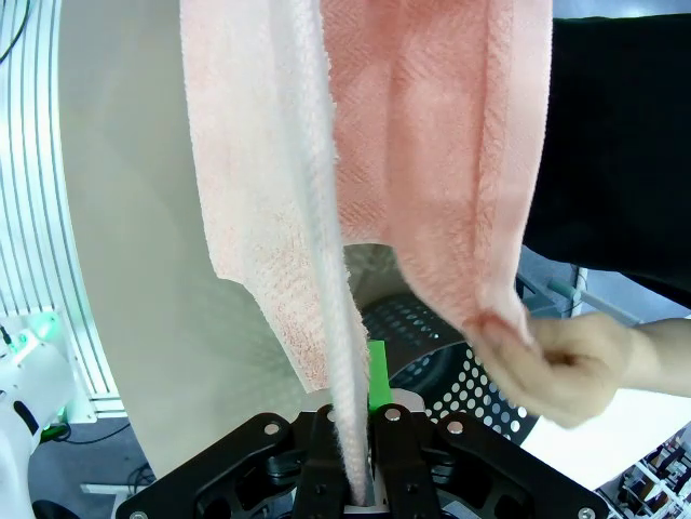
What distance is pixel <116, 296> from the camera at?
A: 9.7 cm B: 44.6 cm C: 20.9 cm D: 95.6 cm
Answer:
B
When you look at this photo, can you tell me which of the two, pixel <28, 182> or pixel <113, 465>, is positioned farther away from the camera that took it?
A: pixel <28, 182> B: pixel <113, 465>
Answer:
B
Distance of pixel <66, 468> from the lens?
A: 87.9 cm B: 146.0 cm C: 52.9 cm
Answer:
B
